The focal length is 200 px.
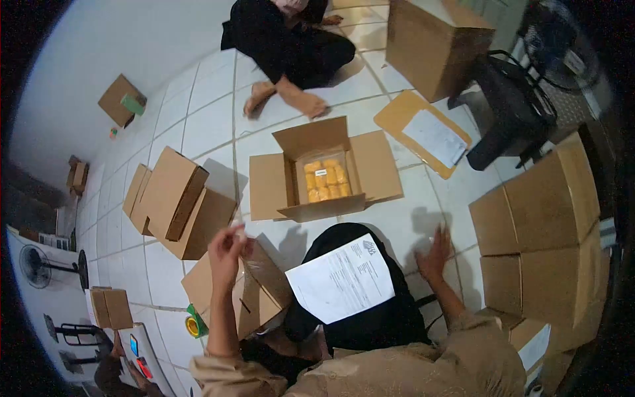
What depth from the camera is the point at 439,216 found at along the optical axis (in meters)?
0.543

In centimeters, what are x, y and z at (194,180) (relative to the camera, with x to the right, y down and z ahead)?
(-31.7, -4.4, 45.2)

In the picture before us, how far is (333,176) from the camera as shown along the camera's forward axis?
0.587 meters

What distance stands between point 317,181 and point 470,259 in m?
0.529

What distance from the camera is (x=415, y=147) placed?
0.609m

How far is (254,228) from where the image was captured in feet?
1.999

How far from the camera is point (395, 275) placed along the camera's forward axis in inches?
18.23

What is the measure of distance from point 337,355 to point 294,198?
440mm

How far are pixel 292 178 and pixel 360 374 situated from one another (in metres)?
0.547

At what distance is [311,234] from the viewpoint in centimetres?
58.9

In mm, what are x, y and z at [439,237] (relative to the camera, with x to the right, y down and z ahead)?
(310, 104, 452)

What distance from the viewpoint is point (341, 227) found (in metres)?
0.470

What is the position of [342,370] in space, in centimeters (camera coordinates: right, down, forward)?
(3.8, 26.6, 22.9)

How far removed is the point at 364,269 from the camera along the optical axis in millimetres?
385

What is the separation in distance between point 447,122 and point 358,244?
56.7cm

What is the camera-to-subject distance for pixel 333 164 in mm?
594
